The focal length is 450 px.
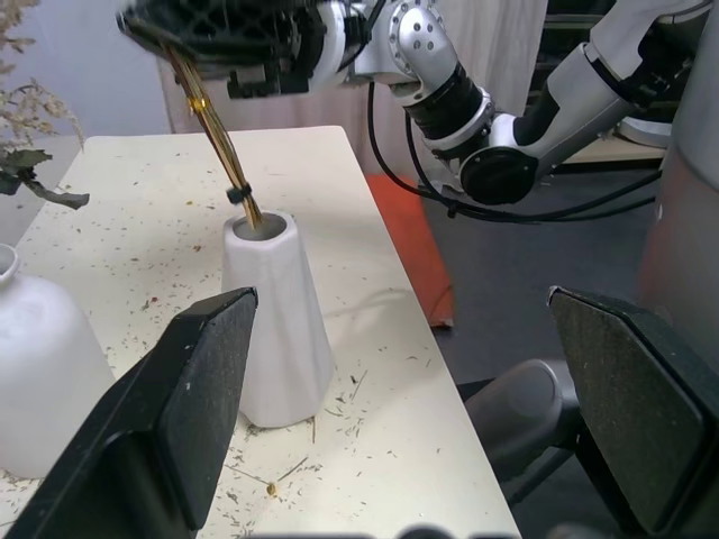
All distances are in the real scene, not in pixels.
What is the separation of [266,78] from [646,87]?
0.263 m

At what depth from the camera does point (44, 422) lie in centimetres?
24.8

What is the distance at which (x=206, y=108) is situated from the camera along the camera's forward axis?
0.181m

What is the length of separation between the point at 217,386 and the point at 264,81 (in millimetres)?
191

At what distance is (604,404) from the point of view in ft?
0.268

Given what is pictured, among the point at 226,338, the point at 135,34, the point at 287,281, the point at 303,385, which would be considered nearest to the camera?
the point at 226,338

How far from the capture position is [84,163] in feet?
1.880

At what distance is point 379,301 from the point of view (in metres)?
0.407

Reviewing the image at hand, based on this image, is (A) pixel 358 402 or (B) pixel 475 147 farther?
(B) pixel 475 147

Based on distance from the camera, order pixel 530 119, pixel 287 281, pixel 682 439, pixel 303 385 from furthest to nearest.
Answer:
pixel 530 119 → pixel 303 385 → pixel 287 281 → pixel 682 439

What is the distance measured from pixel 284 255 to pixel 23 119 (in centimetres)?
14.5

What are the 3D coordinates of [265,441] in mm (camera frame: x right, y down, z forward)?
(-64, 115, 297)

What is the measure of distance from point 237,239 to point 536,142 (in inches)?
10.39

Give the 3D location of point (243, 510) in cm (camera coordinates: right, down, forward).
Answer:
(-7.0, 14.3, 26.3)

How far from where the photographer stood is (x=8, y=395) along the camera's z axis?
22.7cm

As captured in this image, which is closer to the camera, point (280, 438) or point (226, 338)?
point (226, 338)

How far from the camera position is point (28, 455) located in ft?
0.850

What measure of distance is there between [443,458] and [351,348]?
111 mm

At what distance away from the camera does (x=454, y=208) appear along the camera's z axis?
413 mm

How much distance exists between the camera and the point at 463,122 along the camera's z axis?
0.365 metres

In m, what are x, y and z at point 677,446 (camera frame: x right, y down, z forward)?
(0.046, 0.025, 0.064)

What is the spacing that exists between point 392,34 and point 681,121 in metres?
0.188

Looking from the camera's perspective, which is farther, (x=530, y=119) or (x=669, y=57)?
(x=530, y=119)
